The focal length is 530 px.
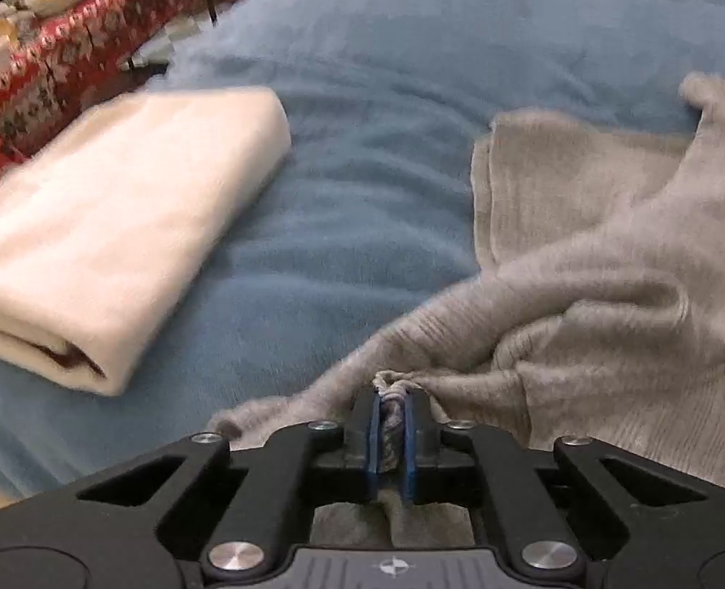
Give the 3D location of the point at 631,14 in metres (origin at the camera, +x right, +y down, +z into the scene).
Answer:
(0.257, -0.272, 0.417)

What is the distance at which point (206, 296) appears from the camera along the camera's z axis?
204 mm

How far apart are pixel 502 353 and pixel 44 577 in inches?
5.37

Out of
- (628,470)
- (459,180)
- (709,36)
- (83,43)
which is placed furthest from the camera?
(83,43)

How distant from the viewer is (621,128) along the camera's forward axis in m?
0.316

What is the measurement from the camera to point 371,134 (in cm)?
30.8

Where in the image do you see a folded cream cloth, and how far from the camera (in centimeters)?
[104, 222], 20.4 centimeters

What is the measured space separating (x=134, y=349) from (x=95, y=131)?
0.175 m

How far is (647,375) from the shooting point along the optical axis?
0.153 meters

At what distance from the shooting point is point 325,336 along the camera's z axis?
189 mm

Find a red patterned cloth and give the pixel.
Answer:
[61,65]

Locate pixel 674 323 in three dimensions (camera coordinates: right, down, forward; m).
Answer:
(0.100, 0.010, 0.151)

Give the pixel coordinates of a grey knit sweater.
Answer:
(667, 265)

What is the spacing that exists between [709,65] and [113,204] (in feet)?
1.445

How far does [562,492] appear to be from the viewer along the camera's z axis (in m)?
0.084

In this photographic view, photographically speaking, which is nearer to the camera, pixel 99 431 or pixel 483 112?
pixel 99 431

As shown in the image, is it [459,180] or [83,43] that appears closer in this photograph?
[459,180]

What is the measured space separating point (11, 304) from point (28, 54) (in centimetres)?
84.0

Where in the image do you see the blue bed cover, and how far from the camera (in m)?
(432, 30), 0.400 m

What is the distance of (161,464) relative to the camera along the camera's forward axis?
8.6 cm

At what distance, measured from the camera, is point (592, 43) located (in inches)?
15.23
